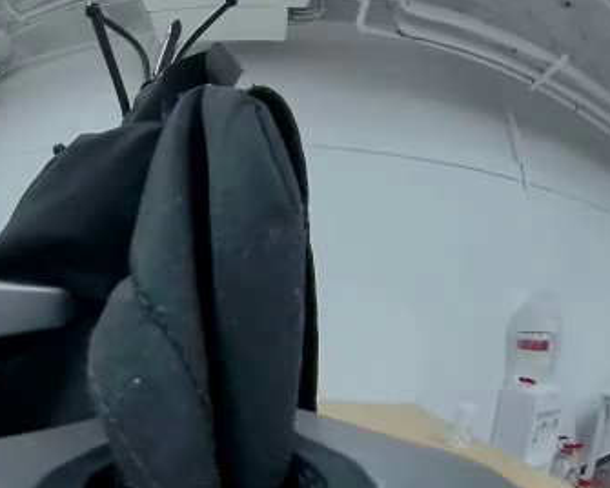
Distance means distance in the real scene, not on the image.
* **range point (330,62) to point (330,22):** 1.4 ft
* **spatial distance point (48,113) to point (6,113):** 1.7 ft
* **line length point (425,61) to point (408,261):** 5.0 ft
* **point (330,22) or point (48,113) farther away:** Point (330,22)
